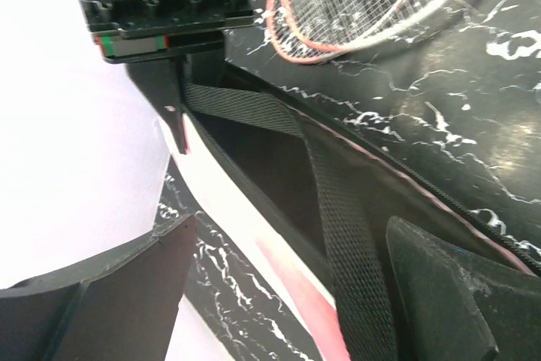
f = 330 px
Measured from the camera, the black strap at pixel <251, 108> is seventeen centimetres away.
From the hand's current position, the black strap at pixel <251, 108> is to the left.
